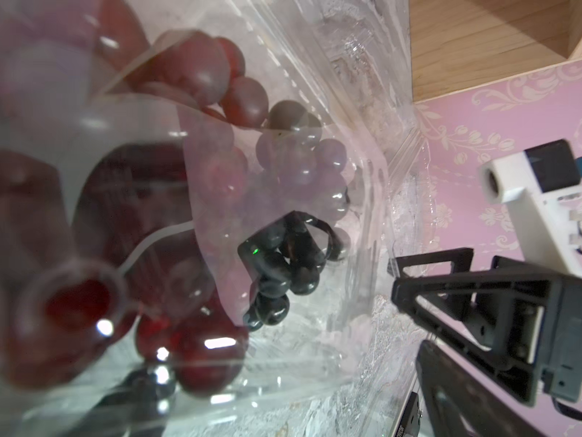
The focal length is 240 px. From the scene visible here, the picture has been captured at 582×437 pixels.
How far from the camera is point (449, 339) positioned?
0.477 feet

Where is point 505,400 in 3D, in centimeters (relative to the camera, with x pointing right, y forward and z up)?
(41.0, 46.0, -32.4)

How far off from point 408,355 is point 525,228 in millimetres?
338

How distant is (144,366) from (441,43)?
56.1 cm

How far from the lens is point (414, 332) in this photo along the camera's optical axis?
1.501ft

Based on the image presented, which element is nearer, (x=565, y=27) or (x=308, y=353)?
(x=308, y=353)

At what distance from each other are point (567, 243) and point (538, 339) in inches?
3.04

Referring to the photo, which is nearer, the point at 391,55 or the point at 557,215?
the point at 557,215

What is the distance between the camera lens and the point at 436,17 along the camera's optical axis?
41.1cm

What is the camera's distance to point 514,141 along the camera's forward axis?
1.473 feet

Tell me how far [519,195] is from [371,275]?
17.2 centimetres

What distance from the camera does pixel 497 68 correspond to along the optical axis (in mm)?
371

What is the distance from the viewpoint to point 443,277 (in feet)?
0.492

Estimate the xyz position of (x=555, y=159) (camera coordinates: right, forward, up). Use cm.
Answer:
(17.8, 15.9, 3.7)

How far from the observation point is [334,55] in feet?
0.787

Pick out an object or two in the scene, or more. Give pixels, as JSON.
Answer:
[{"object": "clear plastic clamshell container", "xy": [333, 87]}]

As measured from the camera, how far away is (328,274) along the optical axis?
0.233m

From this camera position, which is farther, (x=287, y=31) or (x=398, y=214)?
(x=398, y=214)
